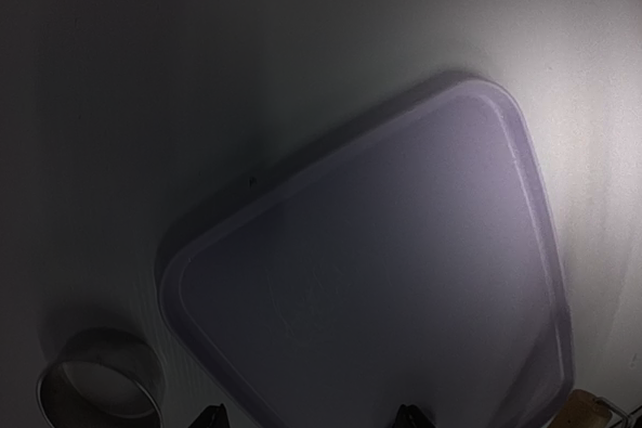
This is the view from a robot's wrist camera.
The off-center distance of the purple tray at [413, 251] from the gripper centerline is 0.053 meters to the right.
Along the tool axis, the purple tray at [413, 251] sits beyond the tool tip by 0.115 meters.
